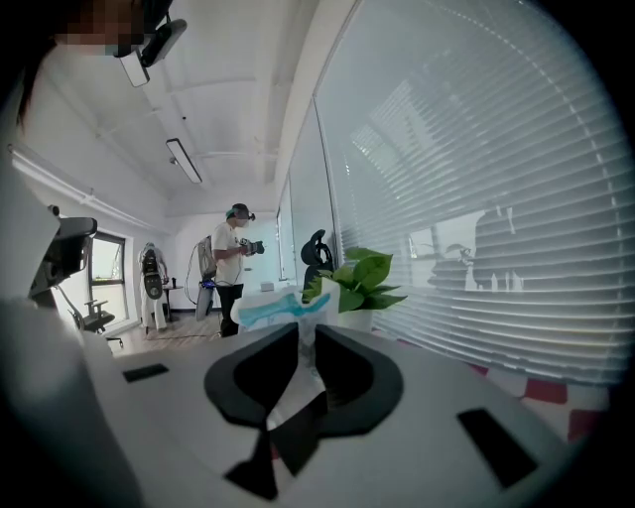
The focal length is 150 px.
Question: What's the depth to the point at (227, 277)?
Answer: 134.3 centimetres.

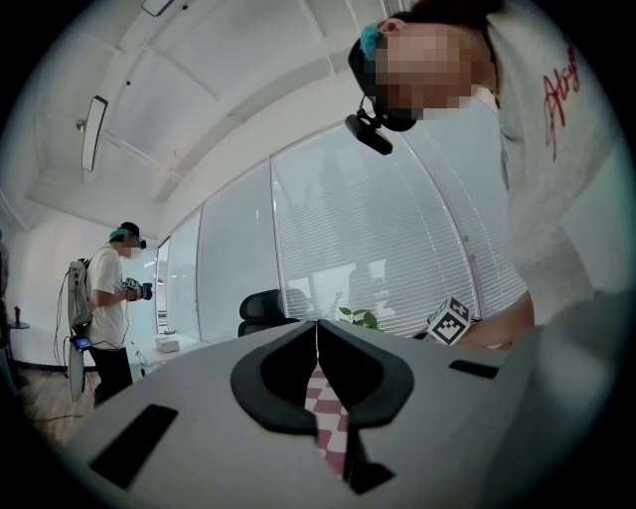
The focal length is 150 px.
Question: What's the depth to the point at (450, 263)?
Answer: 63.2 centimetres.

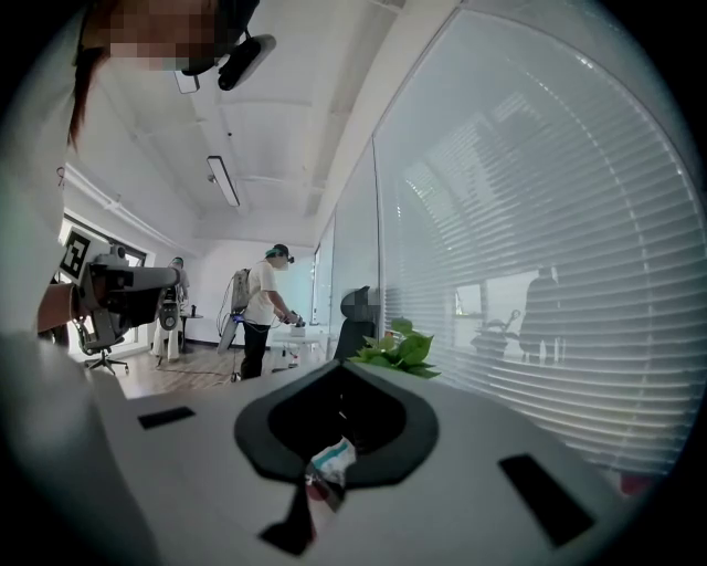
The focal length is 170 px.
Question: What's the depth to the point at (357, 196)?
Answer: 134.2 centimetres.

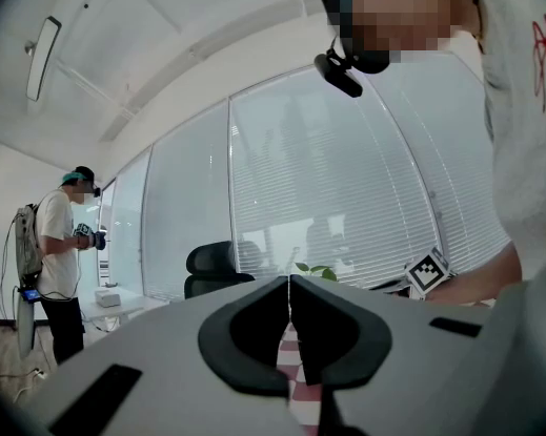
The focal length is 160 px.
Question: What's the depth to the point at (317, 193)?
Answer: 80.8 centimetres.

